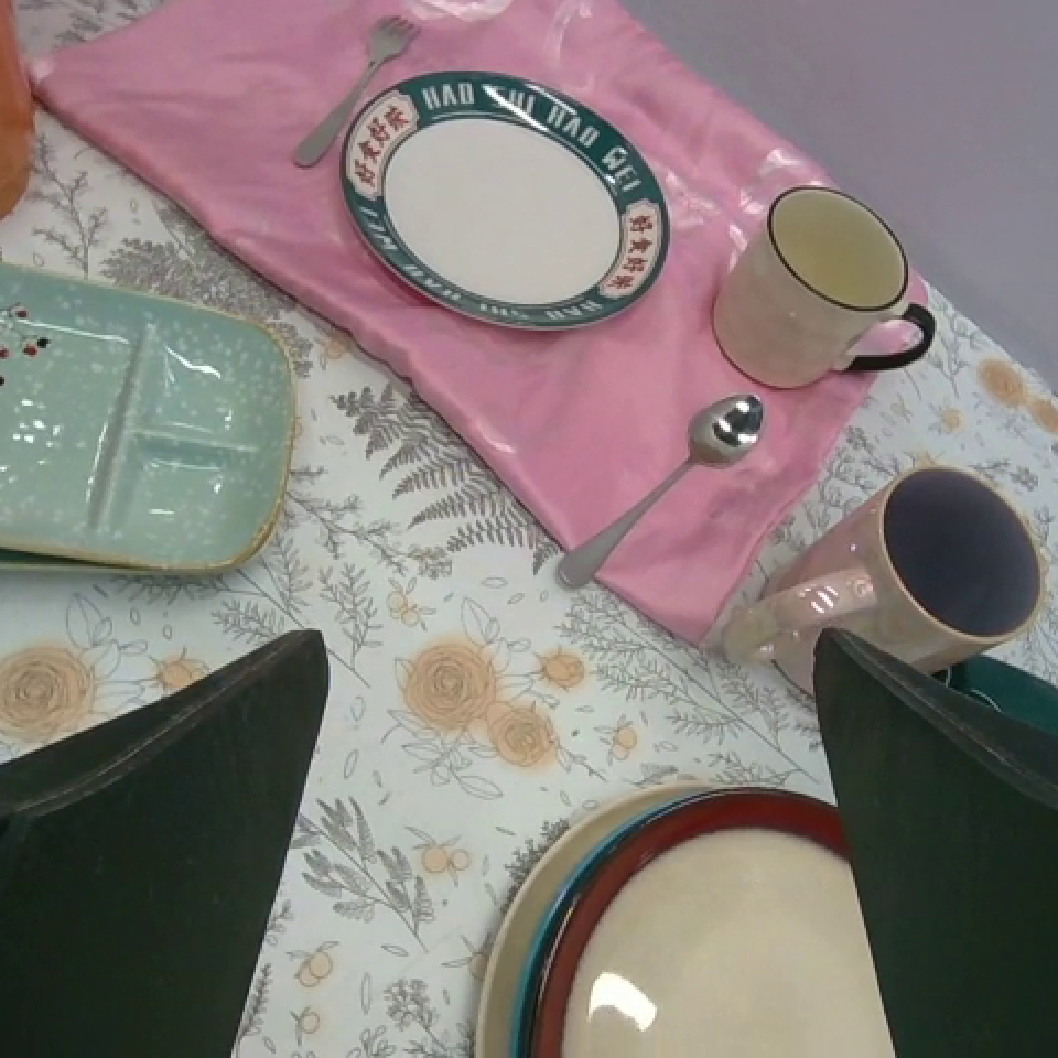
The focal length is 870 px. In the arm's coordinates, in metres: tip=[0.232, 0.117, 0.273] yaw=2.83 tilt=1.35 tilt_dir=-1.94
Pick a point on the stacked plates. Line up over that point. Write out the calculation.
Stacked plates: at (719, 948)
Spot straight below the gripper: (403, 845)
Offset right in the image ≈ 0.128 m
Offset up in the image ≈ -0.040 m
Image right, in the arm's axes = (cos(yaw), sin(yaw)) = (cos(2.83), sin(2.83)) = (-0.952, 0.307)
Image up, in the arm's axes = (-sin(yaw), cos(yaw)) = (-0.307, -0.952)
Move = offset right × image right + offset up × image up = 0.128 × (-0.952, 0.307) + (-0.040) × (-0.307, -0.952) = (-0.110, 0.077) m
Target = tip + move = (0.232, 0.117) + (-0.110, 0.077) = (0.122, 0.194) m
Distance to move = √((-0.110)² + 0.077²) = 0.134 m
Lined up to begin with (within 0.02 m)? 0.134 ≥ 0.02, so no
